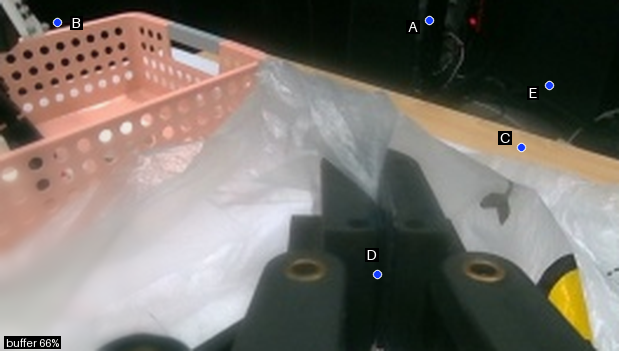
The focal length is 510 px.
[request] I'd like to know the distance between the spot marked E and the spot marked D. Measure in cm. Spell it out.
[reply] one hundred eighty-three centimetres
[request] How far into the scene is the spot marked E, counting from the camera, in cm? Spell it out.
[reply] one hundred seventy centimetres
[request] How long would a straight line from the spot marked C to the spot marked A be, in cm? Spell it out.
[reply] one hundred forty-four centimetres
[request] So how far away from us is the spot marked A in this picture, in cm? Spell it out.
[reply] one hundred seventy-nine centimetres
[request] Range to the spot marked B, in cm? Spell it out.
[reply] one hundred ten centimetres
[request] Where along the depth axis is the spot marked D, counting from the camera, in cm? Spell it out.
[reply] eight centimetres
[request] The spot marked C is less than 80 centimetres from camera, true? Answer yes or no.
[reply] yes
